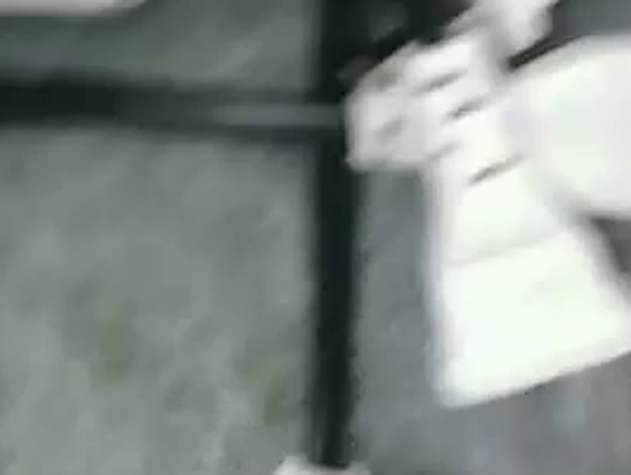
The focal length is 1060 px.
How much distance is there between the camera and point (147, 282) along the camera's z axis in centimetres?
13.4

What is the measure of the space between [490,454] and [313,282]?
0.035m

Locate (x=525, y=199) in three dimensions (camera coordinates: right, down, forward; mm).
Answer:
(23, -4, 118)

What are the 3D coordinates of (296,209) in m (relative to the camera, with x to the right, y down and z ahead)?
(-0.002, -0.003, 0.132)

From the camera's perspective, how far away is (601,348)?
0.401ft

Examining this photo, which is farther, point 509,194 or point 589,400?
point 589,400

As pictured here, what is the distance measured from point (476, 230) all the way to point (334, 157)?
0.020m

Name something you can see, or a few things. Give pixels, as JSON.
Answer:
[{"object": "tangled cords", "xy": [336, 194]}]

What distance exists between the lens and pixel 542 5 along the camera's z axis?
4.55 inches

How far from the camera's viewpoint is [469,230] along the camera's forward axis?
0.119m

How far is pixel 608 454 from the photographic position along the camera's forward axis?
14.3 cm

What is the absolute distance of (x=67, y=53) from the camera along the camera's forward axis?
12.6 centimetres

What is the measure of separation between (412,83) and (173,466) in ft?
0.197

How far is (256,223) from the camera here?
0.133 metres

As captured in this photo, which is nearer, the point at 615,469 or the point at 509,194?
the point at 509,194

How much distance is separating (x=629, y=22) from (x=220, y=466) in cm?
7.7

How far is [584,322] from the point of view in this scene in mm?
121
